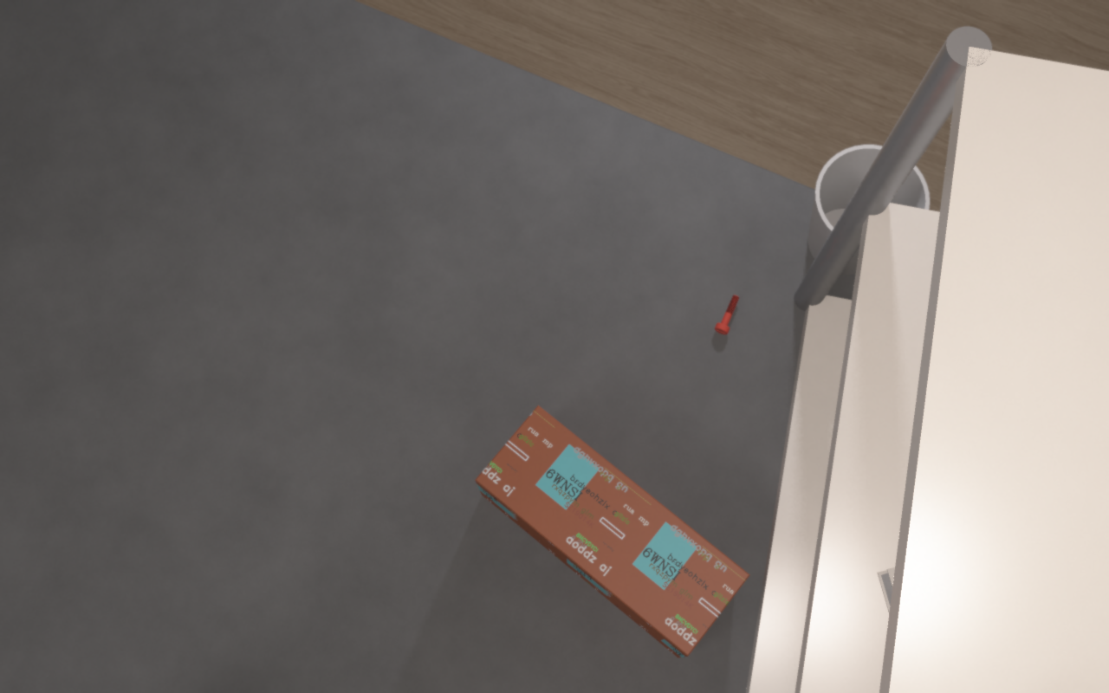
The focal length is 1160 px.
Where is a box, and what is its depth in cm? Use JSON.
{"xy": [611, 533], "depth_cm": 80.1}
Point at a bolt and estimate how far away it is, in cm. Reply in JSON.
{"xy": [727, 316], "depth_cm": 91.1}
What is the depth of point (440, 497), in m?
0.882
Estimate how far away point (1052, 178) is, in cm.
53.5
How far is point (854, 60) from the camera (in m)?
1.837
